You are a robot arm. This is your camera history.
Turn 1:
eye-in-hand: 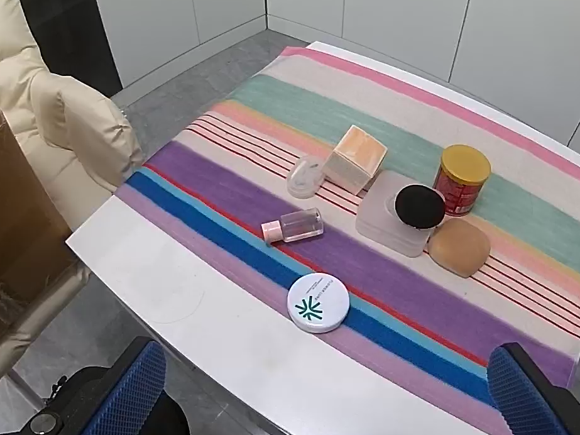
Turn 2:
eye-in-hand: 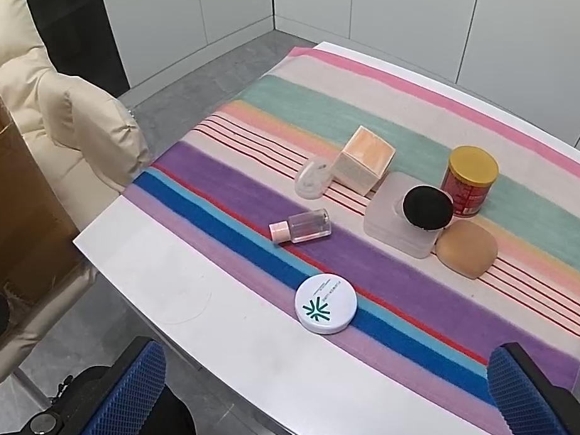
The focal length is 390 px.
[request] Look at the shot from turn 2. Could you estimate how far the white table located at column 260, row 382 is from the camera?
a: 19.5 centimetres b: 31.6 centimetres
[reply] b
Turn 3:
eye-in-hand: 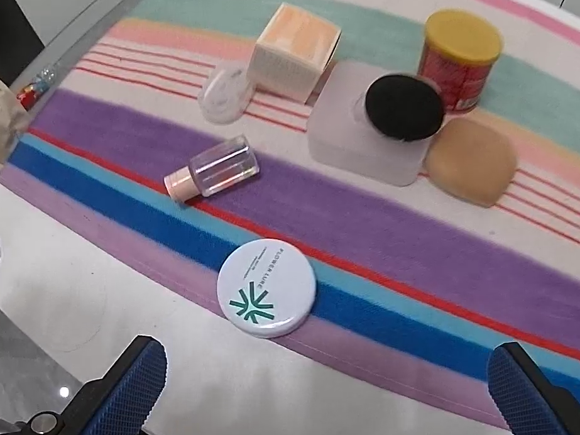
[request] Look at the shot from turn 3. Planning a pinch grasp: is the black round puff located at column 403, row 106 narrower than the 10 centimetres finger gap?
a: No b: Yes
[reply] b
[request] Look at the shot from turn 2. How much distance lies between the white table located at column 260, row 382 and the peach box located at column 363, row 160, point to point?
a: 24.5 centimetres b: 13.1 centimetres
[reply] a
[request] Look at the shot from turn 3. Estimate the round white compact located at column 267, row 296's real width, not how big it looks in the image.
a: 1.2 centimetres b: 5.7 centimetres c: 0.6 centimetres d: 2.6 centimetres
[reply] b
